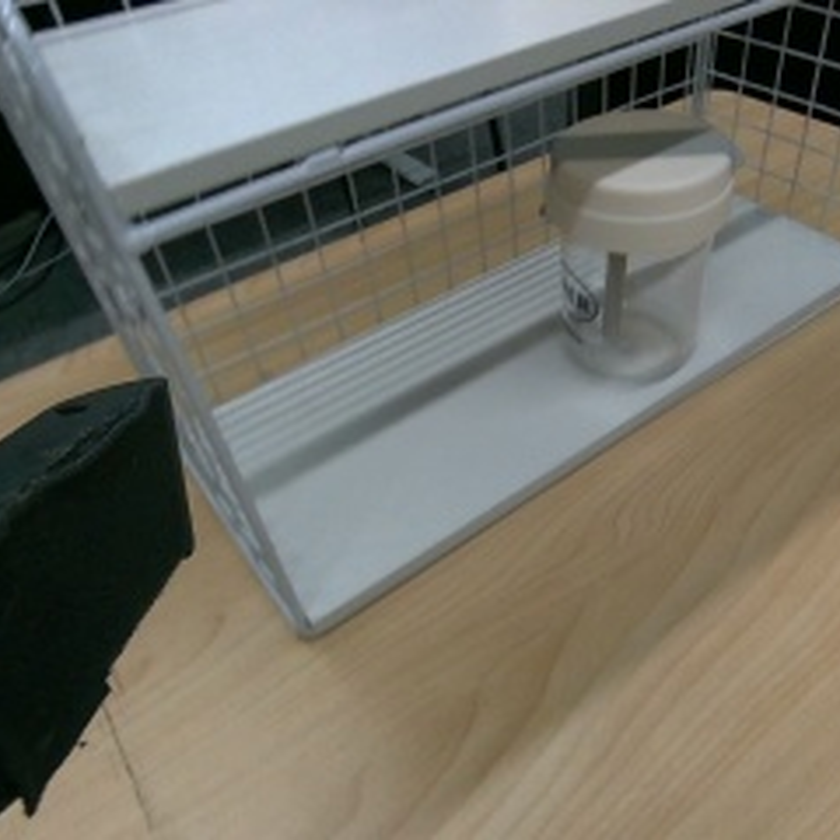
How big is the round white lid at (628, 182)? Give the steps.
Actual size ≈ 7.7 cm
Edge pixels: (547, 182), (729, 182)
Size in pixels = 729 − 547 = 182 px
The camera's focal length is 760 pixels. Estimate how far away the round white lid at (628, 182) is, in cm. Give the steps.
Depth = focal length × actual size / size in pixels = 760 × 7.7 / 182 = 32.2 cm
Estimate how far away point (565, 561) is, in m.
0.334
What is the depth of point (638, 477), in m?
0.367
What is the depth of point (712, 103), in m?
0.693
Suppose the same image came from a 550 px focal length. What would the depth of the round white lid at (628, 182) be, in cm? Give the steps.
Depth = focal length × actual size / size in pixels = 550 × 7.7 / 182 = 23.3 cm
